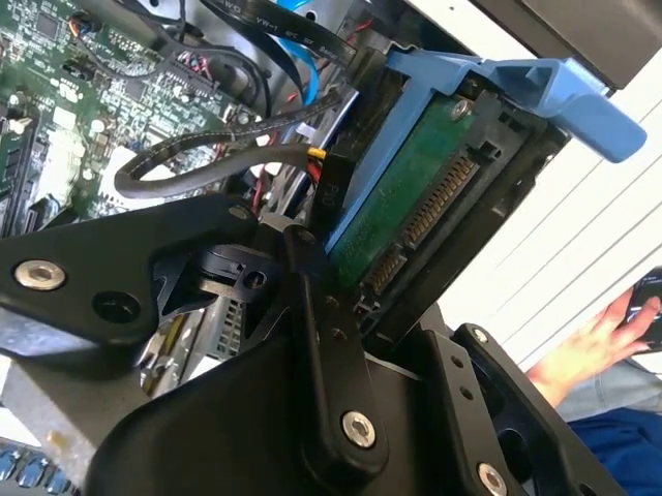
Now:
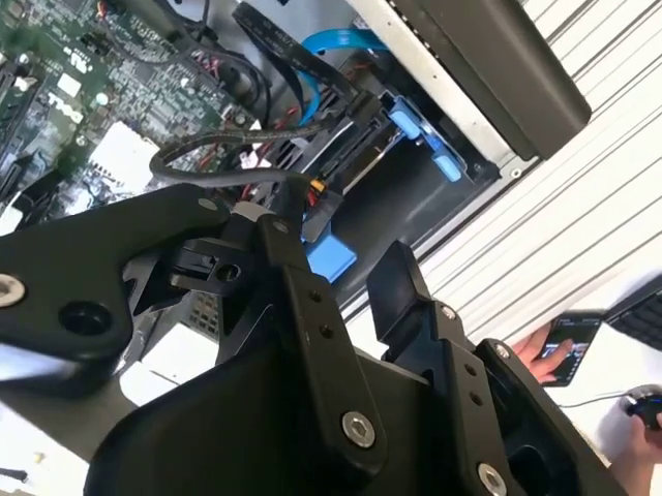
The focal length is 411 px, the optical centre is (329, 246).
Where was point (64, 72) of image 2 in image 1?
[56, 106]
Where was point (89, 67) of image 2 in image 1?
[79, 95]
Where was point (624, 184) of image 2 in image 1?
out of view
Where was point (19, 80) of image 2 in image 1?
[13, 123]
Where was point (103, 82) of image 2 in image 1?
[96, 107]
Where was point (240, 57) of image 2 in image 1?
[229, 50]
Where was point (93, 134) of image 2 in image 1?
[98, 165]
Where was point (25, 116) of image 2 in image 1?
[30, 159]
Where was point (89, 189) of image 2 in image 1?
hidden
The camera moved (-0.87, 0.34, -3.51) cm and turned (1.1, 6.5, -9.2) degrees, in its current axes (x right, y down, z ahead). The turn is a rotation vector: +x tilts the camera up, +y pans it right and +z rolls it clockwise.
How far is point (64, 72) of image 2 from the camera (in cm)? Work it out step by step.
Same point in image 1: (56, 106)
Lens distortion: small
Corrected for the turn = (56, 106) rotated by (-1.1, -6.5, 9.2) degrees = (14, 55)
Disparity in x = 14 - 64 = -50 px
Pixels from centre = 14 - 329 = -315 px
Depth = (focal length * move right - pixels from centre * move ahead) / disparity = (411 * (-0.87) - (-315) * (-3.51)) / (-50) = (-357.57 - 1105.65) / (-50) = -1463.22 / (-50) = 29.3 cm
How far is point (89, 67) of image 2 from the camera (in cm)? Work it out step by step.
Same point in image 1: (79, 95)
Lens distortion: small
Corrected for the turn = (79, 95) rotated by (-1.1, -6.5, 9.2) degrees = (42, 48)
Disparity in x = 42 - 89 = -47 px
Pixels from centre = 42 - 329 = -287 px
Depth = (focal length * move right - pixels from centre * move ahead) / disparity = (411 * (-0.87) - (-287) * (-3.51)) / (-47) = (-357.57 - 1007.37) / (-47) = -1364.94 / (-47) = 29.0 cm
